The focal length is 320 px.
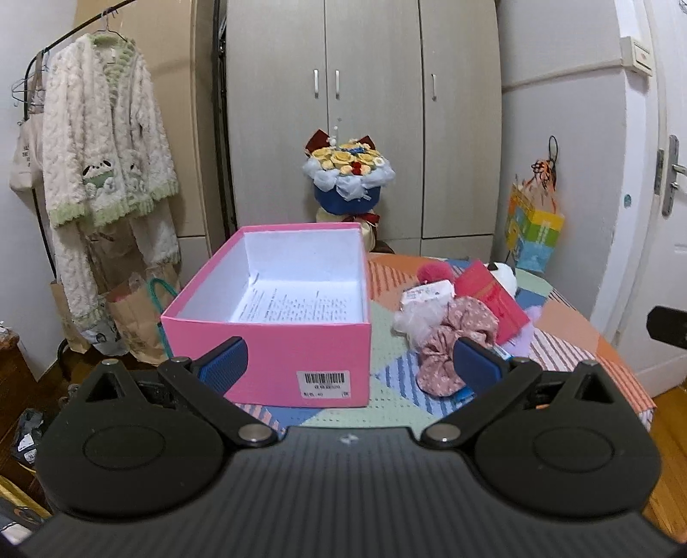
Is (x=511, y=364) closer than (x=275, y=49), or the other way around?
(x=511, y=364)

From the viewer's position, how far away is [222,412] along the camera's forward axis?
0.066 meters

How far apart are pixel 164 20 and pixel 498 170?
5.103ft

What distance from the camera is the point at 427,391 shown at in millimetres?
334

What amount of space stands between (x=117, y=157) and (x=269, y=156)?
1.798 feet

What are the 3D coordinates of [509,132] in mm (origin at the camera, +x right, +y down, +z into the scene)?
(678, -551, 1135)

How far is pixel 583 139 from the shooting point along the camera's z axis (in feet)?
2.254

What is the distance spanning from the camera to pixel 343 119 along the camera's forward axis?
1.061m

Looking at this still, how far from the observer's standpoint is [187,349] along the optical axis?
286mm

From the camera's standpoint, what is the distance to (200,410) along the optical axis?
64 mm

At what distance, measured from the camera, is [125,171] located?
857mm

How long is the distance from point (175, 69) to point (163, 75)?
5.7cm

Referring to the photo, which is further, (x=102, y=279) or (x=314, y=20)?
(x=102, y=279)

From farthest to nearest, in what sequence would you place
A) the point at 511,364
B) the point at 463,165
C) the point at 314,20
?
the point at 463,165 > the point at 314,20 > the point at 511,364

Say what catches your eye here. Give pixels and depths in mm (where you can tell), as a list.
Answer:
- white tissue pack [425, 294]
- flower bouquet [348, 176]: 868 mm
- fluffy robe [103, 172]: 745 mm
- patchwork-covered table [387, 412]: 311 mm
- pink floral scrunchie [451, 344]
- open pink box [275, 344]: 276 mm

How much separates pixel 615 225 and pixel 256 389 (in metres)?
0.871

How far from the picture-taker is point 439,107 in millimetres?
1074

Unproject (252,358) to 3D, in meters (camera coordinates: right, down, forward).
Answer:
(-0.090, 0.089, 0.285)
